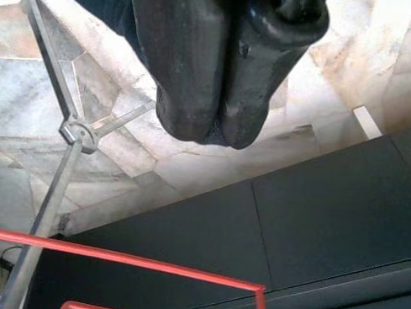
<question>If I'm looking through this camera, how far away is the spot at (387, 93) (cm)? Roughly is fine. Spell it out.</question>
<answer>ninety centimetres</answer>
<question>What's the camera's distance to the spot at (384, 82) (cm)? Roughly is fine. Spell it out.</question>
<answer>eighty-eight centimetres</answer>
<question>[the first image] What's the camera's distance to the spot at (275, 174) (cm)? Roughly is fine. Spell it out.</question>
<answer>eighty-one centimetres</answer>
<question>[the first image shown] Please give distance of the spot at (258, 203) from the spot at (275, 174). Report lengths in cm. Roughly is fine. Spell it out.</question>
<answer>nine centimetres</answer>
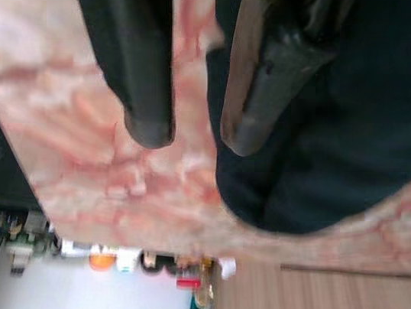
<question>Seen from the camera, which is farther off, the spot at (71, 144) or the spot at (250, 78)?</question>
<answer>the spot at (71, 144)</answer>
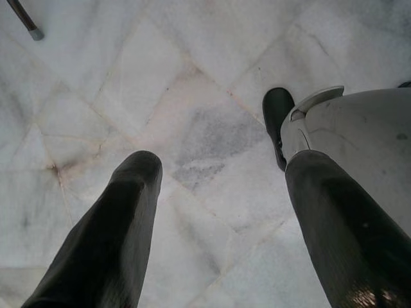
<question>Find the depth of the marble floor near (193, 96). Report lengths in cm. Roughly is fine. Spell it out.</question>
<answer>fifty-seven centimetres</answer>
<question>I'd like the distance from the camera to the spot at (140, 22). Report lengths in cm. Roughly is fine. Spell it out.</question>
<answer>fifty-five centimetres</answer>
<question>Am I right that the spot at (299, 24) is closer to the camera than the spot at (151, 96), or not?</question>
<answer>yes</answer>
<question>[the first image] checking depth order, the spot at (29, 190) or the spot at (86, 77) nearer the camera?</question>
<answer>the spot at (86, 77)</answer>
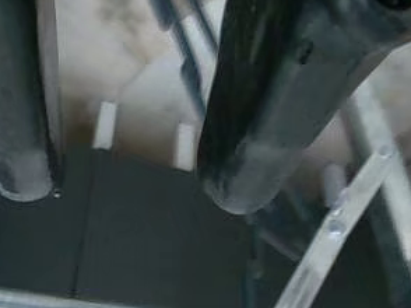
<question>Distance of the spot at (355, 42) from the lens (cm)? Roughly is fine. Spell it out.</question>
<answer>seven centimetres</answer>
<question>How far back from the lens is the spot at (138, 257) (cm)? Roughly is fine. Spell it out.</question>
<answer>eighty-nine centimetres</answer>
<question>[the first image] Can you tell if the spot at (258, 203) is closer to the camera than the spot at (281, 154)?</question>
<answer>yes</answer>
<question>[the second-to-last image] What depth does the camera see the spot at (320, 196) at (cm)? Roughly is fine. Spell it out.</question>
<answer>seven centimetres</answer>
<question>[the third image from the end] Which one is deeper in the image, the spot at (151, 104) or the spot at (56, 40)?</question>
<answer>the spot at (56, 40)</answer>
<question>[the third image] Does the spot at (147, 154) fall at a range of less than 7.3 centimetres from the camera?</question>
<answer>no</answer>
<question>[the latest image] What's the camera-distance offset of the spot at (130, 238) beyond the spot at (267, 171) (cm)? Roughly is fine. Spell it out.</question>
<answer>eighty-two centimetres</answer>
